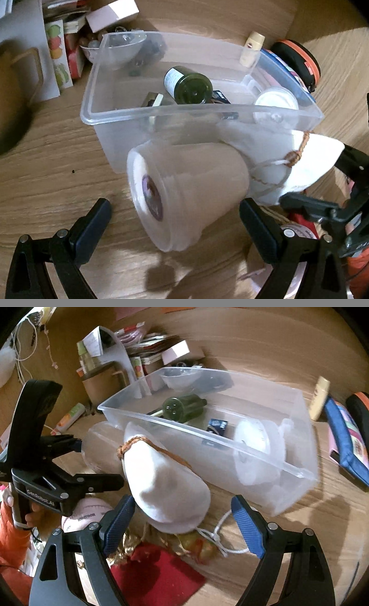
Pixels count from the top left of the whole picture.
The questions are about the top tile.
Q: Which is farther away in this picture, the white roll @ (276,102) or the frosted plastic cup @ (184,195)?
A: the white roll
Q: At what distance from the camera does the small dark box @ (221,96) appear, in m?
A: 0.206 meters
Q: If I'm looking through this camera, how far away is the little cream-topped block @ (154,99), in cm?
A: 15.0 centimeters
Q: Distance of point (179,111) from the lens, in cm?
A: 8.3 centimeters
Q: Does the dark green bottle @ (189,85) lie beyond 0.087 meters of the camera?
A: yes
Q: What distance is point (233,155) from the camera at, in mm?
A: 99 millimeters
